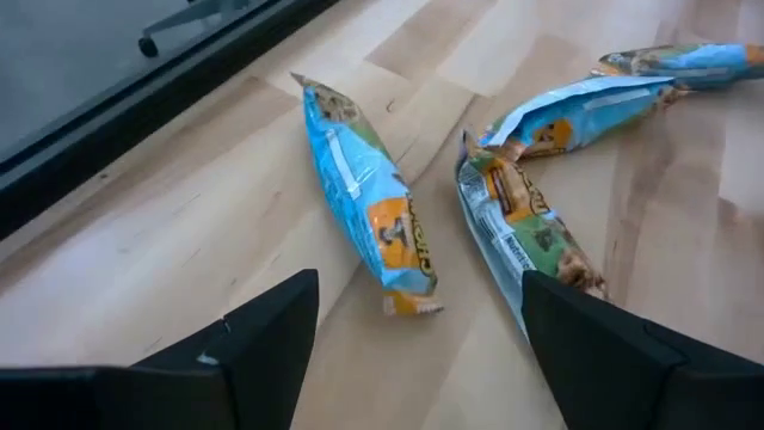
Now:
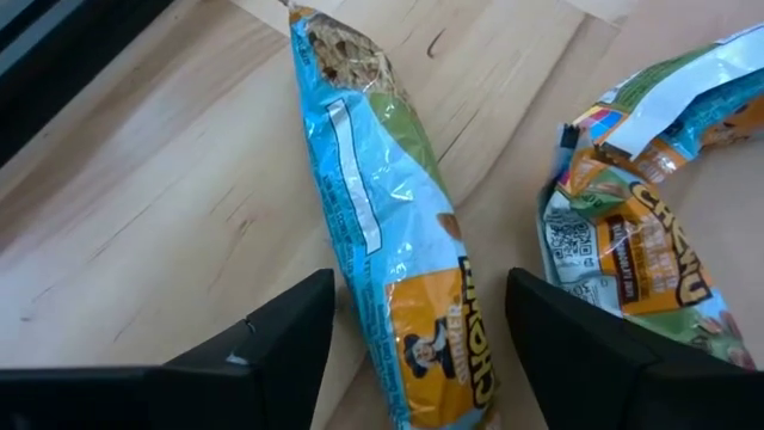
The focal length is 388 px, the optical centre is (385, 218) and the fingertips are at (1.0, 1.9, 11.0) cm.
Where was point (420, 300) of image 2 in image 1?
[385, 211]
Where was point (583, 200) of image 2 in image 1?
[476, 157]
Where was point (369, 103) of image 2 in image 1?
[349, 128]
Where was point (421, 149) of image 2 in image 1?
[381, 147]
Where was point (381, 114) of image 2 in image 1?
[357, 131]
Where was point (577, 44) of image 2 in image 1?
[471, 108]
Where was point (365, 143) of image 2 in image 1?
[348, 147]
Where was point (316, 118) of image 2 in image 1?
[318, 139]
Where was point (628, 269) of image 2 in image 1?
[503, 194]
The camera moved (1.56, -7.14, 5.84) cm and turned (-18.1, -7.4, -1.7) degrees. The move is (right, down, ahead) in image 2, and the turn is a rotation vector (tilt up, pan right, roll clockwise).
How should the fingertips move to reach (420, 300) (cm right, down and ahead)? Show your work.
Same point in image 1: (385, 211)
Lens distortion: small
Corrected for the turn = (385, 211) rotated by (18.1, 7.4, 1.7) degrees = (439, 83)
Parallax in y = 83 - 300 = -217 px
Pixels from centre = 83 - 218 = -135 px
Depth = (focal length · move down - pixels from centre · move ahead) / parallax = (388 · (-7.14) - (-135) · 5.84) / (-217) = (-2770.32 - (-788.4)) / (-217) = -1981.92 / (-217) = 9.1 cm
Right of the camera = (x - centre x) · depth / focal length = (420 - 385) · 9.1 / 388 = 0.8 cm
Down from the camera = (y - centre y) · depth / focal length = (300 - 218) · 9.1 / 388 = 1.9 cm
Offset = (right, down, depth) - fingertips = (0.8, 1.9, 9.1) - (1.0, 1.9, 11.0) = (-0.2, 0.0, -1.9) cm
Would closing now pinch that exact spot? yes
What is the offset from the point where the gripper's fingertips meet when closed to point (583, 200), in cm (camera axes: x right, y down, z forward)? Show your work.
Same point in image 1: (476, 157)
Lens distortion: small
Corrected for the turn = (476, 157) rotated by (18.1, 7.4, 1.7) degrees = (549, 18)
Parallax in y = 18 - 200 = -182 px
Pixels from centre = 18 - 218 = -200 px
Depth = (focal length · move down - pixels from centre · move ahead) / parallax = (388 · (-7.14) - (-200) · 5.84) / (-182) = (-2770.32 - (-1168)) / (-182) = -1602.32 / (-182) = 8.8 cm
Right of the camera = (x - centre x) · depth / focal length = (583 - 385) · 8.8 / 388 = 4.5 cm
Down from the camera = (y - centre y) · depth / focal length = (200 - 218) · 8.8 / 388 = -0.4 cm
Offset = (right, down, depth) - fingertips = (4.5, -0.4, 8.8) - (1.0, 1.9, 11.0) = (3.5, -2.3, -2.2) cm
Would closing now pinch that exact spot? no
